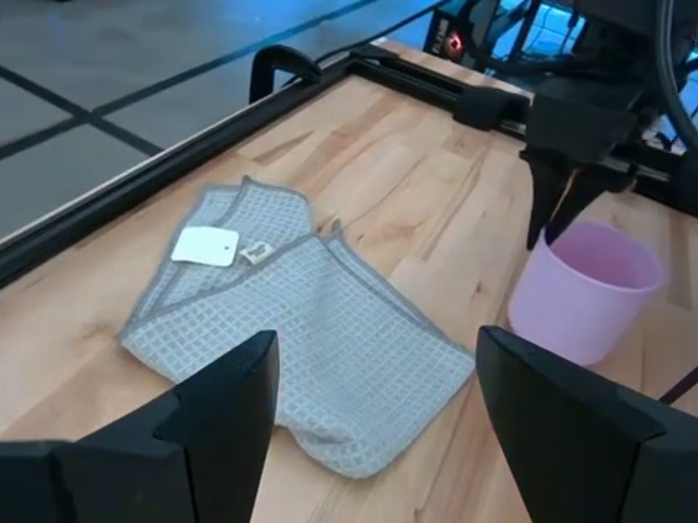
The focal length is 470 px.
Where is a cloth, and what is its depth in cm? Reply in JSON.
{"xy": [375, 370], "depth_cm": 33.7}
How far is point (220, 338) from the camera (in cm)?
31.3
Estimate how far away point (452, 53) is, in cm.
255.0
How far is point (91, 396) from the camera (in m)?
0.296
